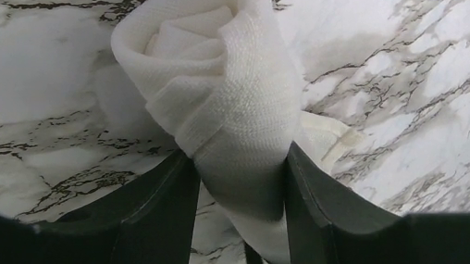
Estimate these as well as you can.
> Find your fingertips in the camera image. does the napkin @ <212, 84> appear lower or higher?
higher
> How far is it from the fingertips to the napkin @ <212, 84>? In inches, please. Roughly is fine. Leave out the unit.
2
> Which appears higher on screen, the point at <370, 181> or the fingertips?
the fingertips
